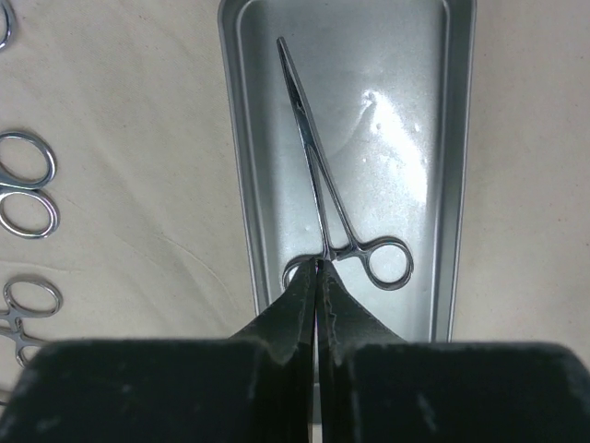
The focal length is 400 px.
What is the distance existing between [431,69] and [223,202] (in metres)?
0.109

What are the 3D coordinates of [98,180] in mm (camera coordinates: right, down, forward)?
(-90, -19, 189)

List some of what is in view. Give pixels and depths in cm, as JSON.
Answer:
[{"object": "tray", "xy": [451, 139], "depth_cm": 17.1}, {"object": "spread cloth", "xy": [577, 185], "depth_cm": 17.5}, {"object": "forceps", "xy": [317, 149], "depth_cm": 17.8}]

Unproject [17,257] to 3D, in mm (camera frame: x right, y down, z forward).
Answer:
(-139, 18, 207)

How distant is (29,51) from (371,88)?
0.143 meters

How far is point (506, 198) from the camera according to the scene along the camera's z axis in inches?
7.06

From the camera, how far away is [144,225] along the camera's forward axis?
0.197 metres

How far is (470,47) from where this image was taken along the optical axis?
0.516 feet

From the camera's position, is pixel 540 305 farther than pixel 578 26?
Yes

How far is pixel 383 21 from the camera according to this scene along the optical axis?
156mm

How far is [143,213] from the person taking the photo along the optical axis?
0.638 ft

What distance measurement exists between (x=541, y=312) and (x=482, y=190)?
0.260 feet

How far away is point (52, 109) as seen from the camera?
178mm

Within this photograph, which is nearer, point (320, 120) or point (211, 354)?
point (211, 354)

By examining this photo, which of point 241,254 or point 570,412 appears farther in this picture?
point 241,254

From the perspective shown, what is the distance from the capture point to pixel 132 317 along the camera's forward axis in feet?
0.713

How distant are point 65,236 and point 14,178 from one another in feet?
0.111

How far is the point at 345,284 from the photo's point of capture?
7.96 inches
